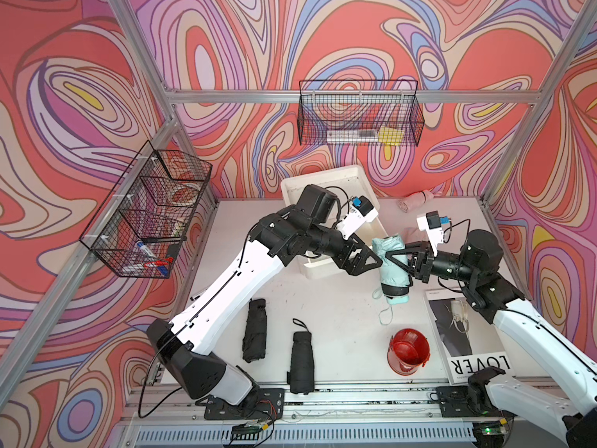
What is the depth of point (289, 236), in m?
0.469
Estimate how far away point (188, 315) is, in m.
0.422
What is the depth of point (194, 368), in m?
0.395
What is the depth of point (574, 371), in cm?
43.1
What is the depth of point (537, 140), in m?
0.968
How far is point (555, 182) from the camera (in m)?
0.872
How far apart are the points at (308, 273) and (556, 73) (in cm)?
93.2
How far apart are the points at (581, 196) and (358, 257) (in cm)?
67.0
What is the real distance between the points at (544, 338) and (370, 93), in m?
0.769
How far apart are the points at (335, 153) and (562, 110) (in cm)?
72.5
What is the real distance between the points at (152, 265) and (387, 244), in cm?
54.4
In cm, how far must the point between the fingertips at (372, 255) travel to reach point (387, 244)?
4.6
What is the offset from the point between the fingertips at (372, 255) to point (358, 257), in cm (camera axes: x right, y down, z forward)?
-3.8, -0.5, -9.0
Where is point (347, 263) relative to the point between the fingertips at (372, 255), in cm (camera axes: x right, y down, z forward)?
-5.9, 0.7, -8.2
